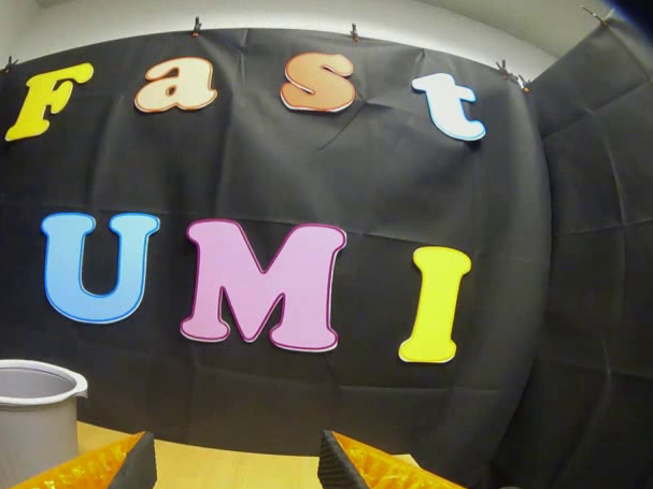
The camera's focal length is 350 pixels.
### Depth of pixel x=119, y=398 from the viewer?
61.3cm.

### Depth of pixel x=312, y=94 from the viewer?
84.9cm.

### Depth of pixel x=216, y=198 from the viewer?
74.3cm.

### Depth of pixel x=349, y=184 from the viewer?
80.0cm.

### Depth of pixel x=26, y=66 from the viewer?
72.2cm.

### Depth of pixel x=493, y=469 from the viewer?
69.7cm.

